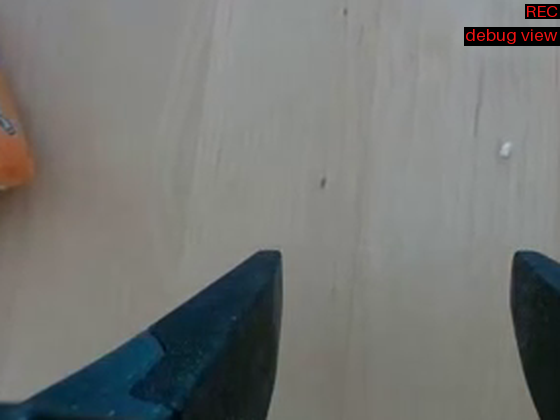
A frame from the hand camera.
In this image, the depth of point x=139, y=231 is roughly 178 mm.
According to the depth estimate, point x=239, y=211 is 171 mm from the camera.
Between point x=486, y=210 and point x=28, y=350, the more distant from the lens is point x=28, y=350.
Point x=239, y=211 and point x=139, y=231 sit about 29 mm from each other.
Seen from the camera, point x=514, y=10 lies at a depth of 160 mm.
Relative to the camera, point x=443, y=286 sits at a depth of 156 mm.
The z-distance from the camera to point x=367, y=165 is 164 mm.
